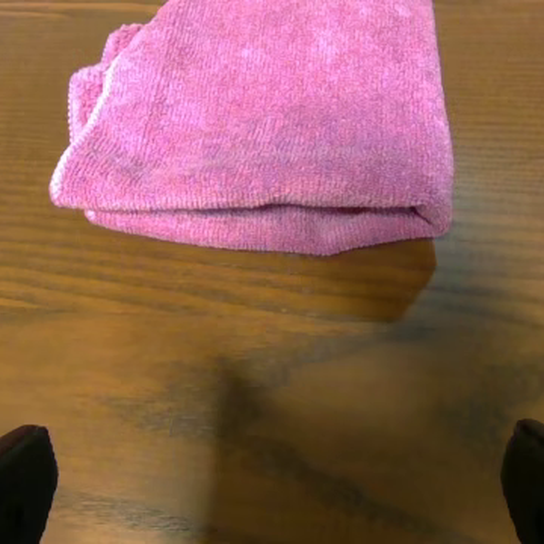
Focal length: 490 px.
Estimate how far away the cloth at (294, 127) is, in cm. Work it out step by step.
True span ≈ 15.1 cm
Opposite edges: (70, 127), (448, 127)
Span in the image = 448 - 70 = 378 px
Depth = focal length × true span / span in the image = 490 × 15.1 / 378 = 19.6 cm
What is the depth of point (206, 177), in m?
0.179
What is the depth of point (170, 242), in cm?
21.0
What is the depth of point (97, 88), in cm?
21.0
